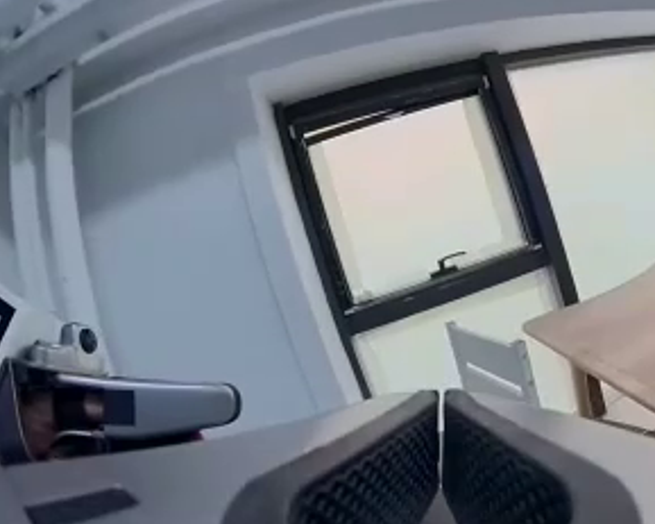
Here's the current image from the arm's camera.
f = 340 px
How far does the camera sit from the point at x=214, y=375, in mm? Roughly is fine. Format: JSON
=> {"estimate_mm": 1135}
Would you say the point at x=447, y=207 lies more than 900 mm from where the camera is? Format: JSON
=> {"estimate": true}
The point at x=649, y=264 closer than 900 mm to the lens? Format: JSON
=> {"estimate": false}
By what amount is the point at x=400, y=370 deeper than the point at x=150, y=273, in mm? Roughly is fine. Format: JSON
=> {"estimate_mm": 181}
